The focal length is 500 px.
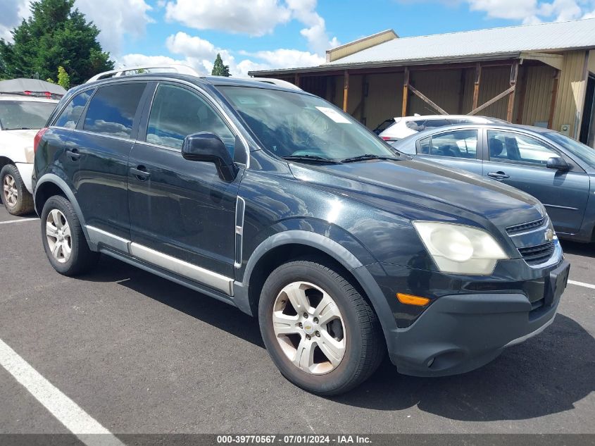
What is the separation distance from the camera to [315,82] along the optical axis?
82.1 ft

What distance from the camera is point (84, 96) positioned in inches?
180

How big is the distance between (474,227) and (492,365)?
1203mm

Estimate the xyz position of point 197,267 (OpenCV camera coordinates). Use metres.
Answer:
(-0.67, 0.30, 3.31)

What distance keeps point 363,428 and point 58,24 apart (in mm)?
54968

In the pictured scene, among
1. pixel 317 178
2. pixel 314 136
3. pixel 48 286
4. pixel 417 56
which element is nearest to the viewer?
pixel 317 178

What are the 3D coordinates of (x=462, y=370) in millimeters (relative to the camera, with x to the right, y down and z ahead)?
(832, 743, 2502)

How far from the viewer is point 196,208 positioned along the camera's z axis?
10.6ft

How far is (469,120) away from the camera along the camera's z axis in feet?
32.0

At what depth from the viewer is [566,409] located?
8.89 feet

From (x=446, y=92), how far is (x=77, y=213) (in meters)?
20.2

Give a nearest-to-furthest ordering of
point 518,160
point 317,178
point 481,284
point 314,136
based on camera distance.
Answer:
1. point 481,284
2. point 317,178
3. point 314,136
4. point 518,160

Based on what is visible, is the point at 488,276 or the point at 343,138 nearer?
the point at 488,276

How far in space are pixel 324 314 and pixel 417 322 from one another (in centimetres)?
51

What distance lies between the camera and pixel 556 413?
2668 mm

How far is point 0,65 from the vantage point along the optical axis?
52.1 meters

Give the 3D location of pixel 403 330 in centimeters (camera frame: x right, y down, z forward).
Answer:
(52, 53, 244)

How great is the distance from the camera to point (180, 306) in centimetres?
405

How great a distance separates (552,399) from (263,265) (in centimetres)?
182

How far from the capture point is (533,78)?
62.2 ft

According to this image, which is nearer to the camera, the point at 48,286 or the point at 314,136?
the point at 314,136

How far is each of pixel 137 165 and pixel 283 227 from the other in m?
1.46
